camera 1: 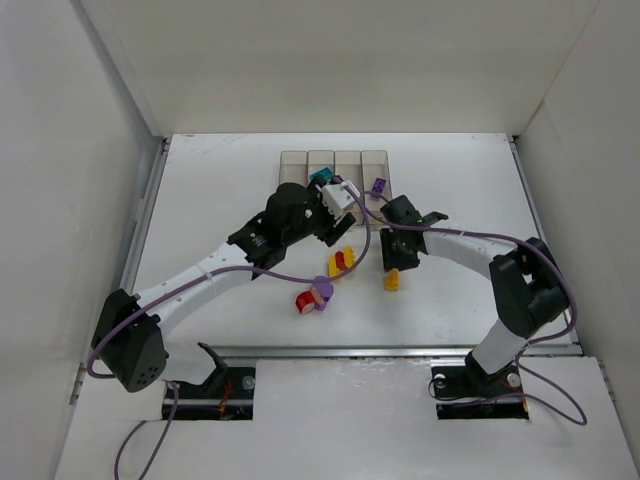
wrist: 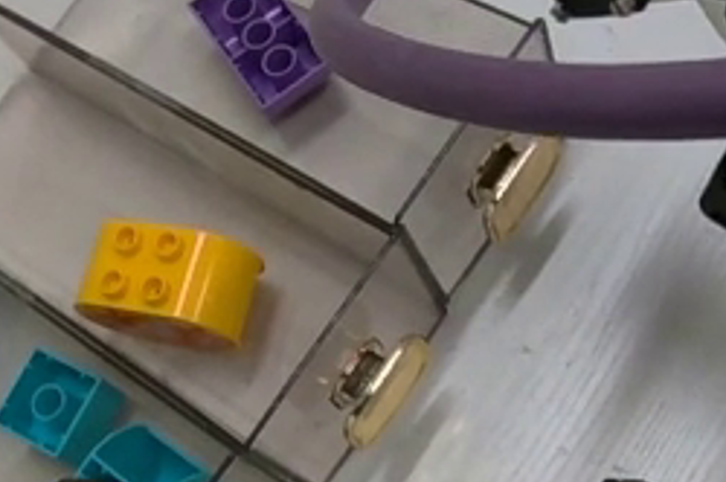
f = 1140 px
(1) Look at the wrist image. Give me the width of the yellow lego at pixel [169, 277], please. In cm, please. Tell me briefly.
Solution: 3.4cm or so.
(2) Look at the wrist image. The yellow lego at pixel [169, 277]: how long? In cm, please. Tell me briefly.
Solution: 5.8cm.
